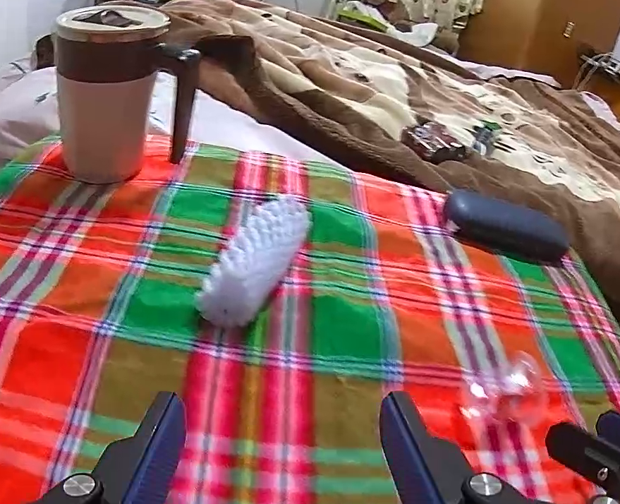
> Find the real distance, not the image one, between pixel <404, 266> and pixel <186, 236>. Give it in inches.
6.3
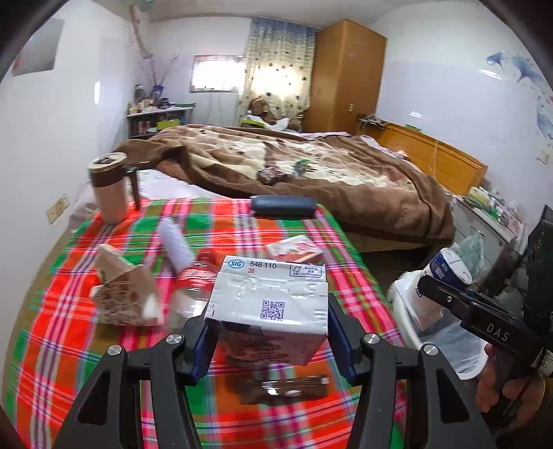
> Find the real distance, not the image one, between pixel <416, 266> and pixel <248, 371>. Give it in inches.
46.7
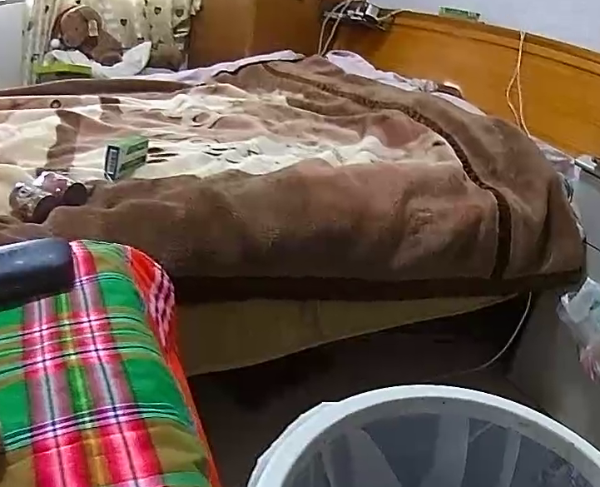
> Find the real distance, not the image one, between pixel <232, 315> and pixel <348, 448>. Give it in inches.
17.2
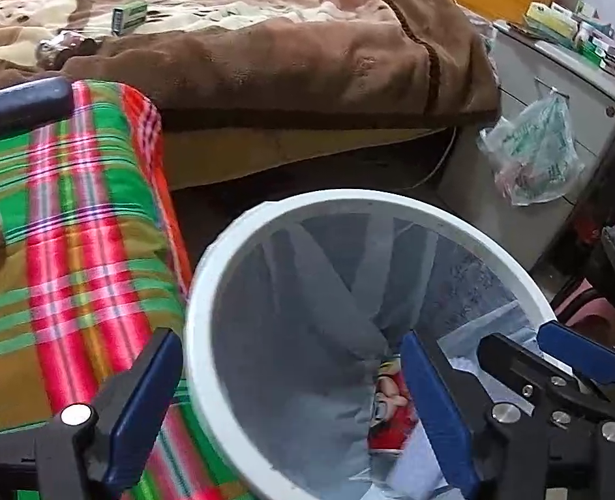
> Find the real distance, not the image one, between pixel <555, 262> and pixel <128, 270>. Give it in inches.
43.3
